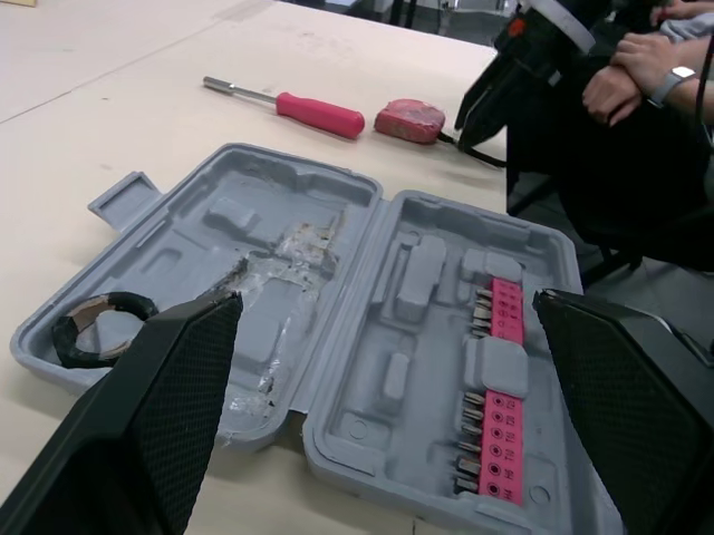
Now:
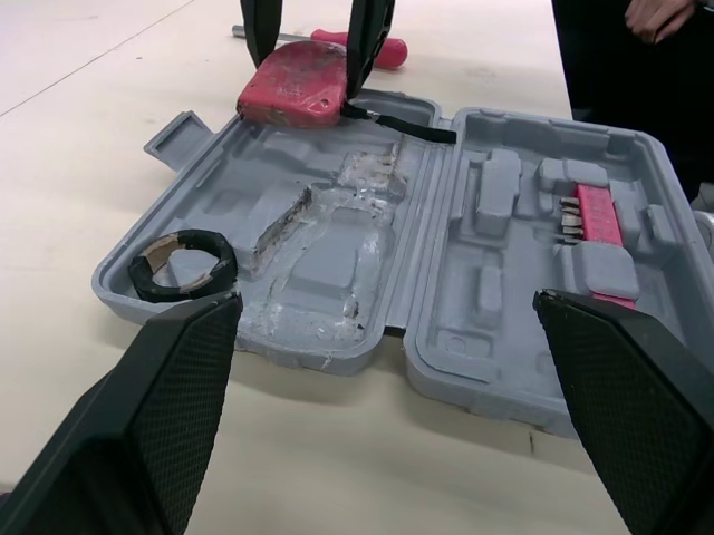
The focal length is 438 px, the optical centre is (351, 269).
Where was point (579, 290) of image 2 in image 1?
[475, 384]
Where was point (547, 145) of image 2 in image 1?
[475, 233]
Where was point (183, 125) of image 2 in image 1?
[132, 185]
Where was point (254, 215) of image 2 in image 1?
[187, 282]
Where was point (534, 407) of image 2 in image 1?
[412, 501]
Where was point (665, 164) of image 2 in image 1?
[572, 265]
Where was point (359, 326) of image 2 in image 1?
[270, 402]
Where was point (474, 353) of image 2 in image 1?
[371, 440]
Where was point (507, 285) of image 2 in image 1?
[413, 373]
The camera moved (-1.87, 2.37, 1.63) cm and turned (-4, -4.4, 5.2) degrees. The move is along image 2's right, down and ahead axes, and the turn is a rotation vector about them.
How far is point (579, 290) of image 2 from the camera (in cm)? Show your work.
Same point in image 1: (475, 384)
Lens distortion: small
With the camera's turn undone = (475, 384) rotated by (4, 4.4, -5.2) degrees = (519, 341)
Disparity in x = 519 - 579 = -60 px
Pixels from centre = 519 - 351 = 168 px
Depth = (focal length * move right - pixels from centre * move ahead) / disparity = (438 * (-1.87) - 168 * 1.63) / (-60) = (-819.06 - 273.84) / (-60) = -1092.9 / (-60) = 18.2 cm
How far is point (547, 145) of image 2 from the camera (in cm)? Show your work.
Same point in image 1: (475, 233)
Lens distortion: small
With the camera's turn undone = (475, 233) rotated by (4, 4.4, -5.2) degrees = (508, 188)
Disparity in y = 188 - 145 = 43 px
Pixels from centre = 188 - 269 = -81 px
Depth = (focal length * move down - pixels from centre * move ahead) / disparity = (438 * 2.37 - (-81) * 1.63) / 43 = (1038.06 - (-132.03)) / 43 = 1170.09 / 43 = 27.2 cm
